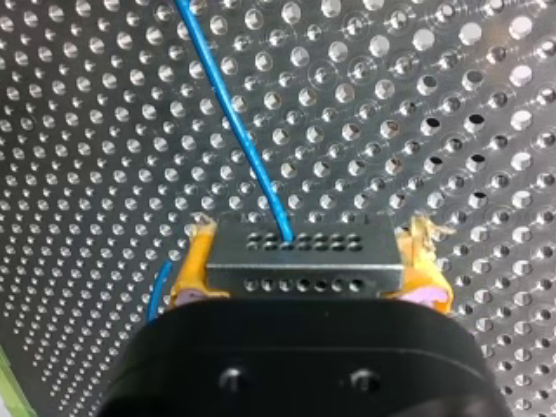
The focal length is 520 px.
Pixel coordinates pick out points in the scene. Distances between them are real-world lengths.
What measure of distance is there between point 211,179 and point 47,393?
348 mm

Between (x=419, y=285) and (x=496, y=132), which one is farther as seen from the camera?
(x=496, y=132)

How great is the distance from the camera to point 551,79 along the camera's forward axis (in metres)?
0.22

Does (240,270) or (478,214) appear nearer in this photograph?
(240,270)

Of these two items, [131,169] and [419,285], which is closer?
[419,285]

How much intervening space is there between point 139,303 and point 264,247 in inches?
12.38

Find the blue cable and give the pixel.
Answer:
(231, 112)

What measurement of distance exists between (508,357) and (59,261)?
0.33 meters

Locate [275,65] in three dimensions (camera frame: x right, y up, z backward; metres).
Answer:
(-0.001, 0.073, -0.267)

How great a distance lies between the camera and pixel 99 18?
294 millimetres

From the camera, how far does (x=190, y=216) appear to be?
34.4 centimetres

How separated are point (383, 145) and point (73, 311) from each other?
1.015 feet

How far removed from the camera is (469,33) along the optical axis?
0.22 metres

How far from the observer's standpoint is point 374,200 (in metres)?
0.28

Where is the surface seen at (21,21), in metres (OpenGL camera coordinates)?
(-0.150, 0.109, -0.315)

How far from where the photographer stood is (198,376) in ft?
0.24

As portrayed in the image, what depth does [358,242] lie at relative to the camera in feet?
0.38

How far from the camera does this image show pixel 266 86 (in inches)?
10.83

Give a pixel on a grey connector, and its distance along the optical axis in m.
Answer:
(301,270), 0.111 m
